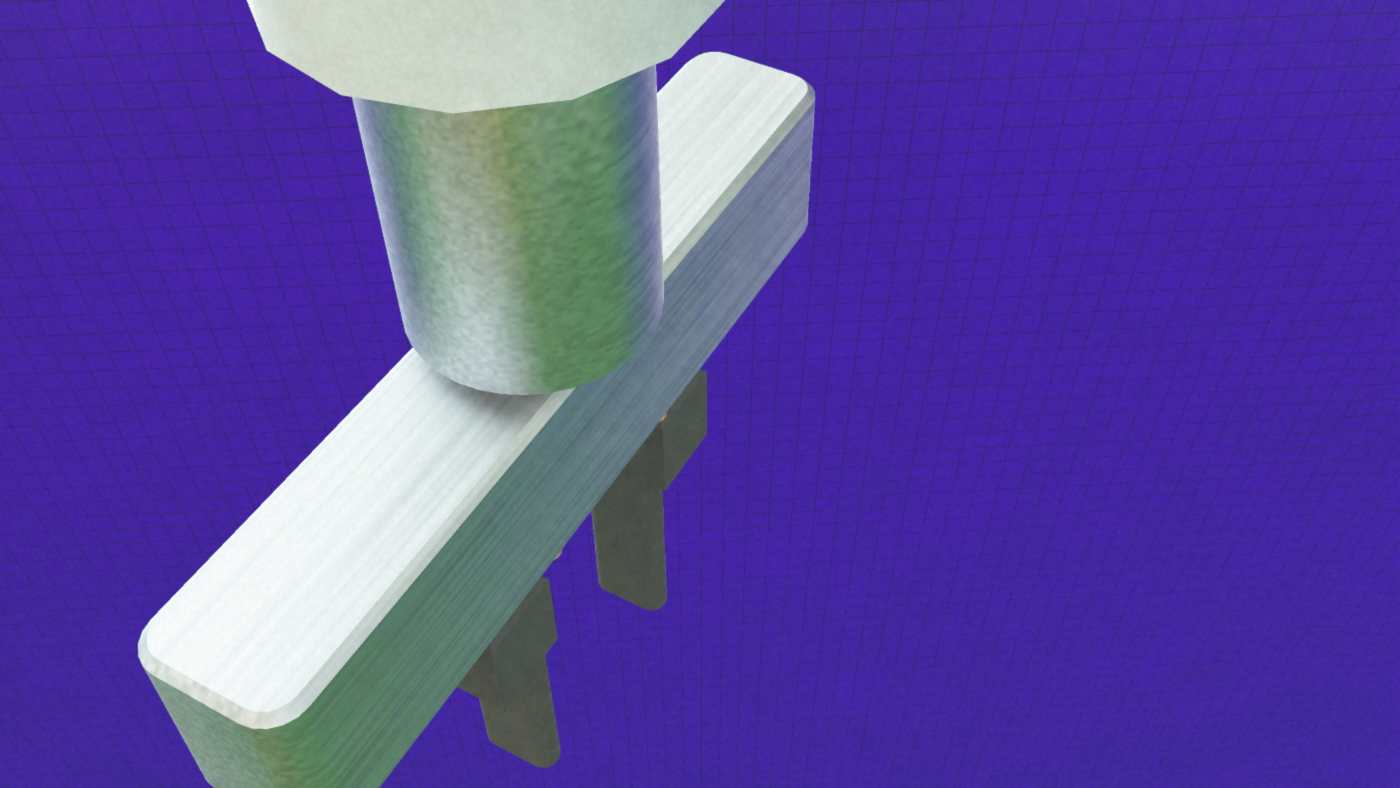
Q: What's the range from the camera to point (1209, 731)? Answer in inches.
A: 33.8 inches
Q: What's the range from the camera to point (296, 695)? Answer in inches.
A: 6.9 inches
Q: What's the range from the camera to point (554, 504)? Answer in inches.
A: 8.7 inches
